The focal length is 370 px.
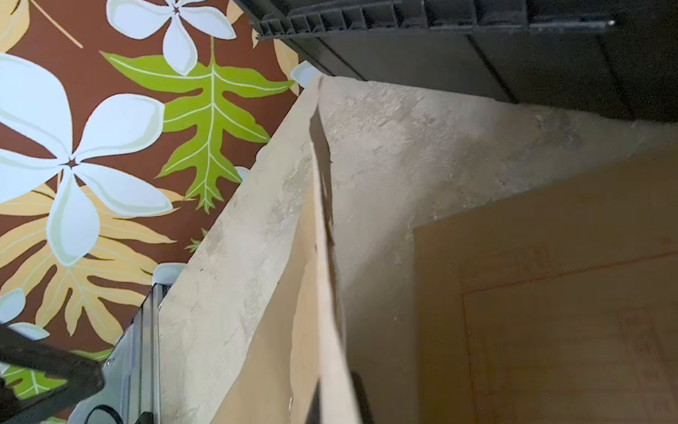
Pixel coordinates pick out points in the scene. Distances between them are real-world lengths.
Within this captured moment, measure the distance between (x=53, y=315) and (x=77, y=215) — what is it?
16.4 cm

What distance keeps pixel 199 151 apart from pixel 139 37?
0.160m

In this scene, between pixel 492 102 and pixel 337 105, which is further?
pixel 337 105

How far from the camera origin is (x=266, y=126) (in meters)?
0.572

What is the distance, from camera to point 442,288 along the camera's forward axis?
0.795ft

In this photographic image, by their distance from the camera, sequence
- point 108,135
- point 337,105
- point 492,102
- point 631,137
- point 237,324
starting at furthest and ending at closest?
point 108,135 > point 337,105 > point 237,324 > point 492,102 > point 631,137

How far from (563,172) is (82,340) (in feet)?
2.285

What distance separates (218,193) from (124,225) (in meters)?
0.141

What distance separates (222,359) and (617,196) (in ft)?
1.216

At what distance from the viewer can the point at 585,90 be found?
19.3 centimetres

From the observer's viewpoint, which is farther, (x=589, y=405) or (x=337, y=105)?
(x=337, y=105)

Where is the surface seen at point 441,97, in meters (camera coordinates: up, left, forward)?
(0.093, -0.088, 0.312)

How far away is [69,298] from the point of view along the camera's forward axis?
55.8 centimetres

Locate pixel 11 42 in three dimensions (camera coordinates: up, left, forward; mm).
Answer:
(176, 365, 392)

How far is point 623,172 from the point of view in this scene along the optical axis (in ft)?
0.635

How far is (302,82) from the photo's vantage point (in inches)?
22.21

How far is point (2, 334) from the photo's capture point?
7.22 inches

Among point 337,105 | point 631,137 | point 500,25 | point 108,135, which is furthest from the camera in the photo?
point 108,135

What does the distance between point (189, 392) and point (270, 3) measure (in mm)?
387

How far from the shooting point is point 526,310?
0.201 metres

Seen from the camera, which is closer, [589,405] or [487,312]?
[589,405]

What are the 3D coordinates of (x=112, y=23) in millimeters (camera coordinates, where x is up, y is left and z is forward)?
(212, 273, 425)

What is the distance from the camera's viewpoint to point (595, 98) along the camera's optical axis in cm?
19.5
